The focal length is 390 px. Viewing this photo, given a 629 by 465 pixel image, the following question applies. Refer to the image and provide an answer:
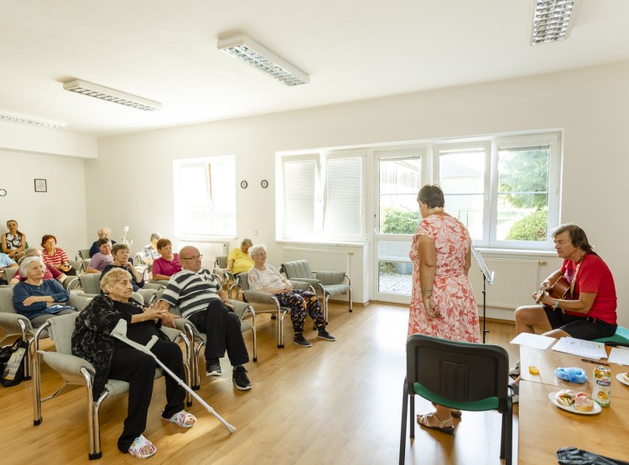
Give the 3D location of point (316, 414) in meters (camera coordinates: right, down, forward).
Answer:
(0.02, 1.31, 2.83)

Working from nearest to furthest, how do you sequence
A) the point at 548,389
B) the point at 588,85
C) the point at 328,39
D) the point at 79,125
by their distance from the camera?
1. the point at 548,389
2. the point at 328,39
3. the point at 588,85
4. the point at 79,125

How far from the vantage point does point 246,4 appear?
2963 mm

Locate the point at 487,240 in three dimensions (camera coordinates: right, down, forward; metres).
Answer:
(2.30, 0.10, 5.22)

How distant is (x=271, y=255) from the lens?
6.57 meters

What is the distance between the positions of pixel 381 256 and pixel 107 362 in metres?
4.30

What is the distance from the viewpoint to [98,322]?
2469mm

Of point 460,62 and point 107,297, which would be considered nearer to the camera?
point 107,297

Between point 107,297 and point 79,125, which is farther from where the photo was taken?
point 79,125

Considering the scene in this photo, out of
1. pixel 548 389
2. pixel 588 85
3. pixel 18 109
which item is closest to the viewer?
pixel 548 389

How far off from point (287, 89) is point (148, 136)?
3.90m

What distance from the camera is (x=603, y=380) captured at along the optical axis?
168cm

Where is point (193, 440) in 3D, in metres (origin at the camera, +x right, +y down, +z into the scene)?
(-0.77, 1.32, 2.51)

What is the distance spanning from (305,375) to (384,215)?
3121 mm

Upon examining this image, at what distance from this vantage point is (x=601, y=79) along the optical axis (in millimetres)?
4301

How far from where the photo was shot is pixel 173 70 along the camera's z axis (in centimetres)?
436

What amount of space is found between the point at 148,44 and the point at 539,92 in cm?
427

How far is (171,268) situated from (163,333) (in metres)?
2.21

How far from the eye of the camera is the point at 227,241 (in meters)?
7.04

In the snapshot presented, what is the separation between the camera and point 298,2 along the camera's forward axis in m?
2.94

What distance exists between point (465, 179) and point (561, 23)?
2.32 meters

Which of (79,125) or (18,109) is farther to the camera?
(79,125)

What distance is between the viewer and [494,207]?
204 inches
